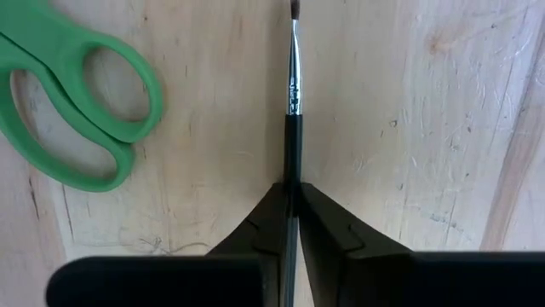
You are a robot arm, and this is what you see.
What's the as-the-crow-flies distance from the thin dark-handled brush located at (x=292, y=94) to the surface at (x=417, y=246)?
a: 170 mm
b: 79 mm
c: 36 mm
b
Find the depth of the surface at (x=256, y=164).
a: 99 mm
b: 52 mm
a
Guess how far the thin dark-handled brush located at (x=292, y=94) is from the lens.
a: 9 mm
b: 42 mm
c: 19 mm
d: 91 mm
d
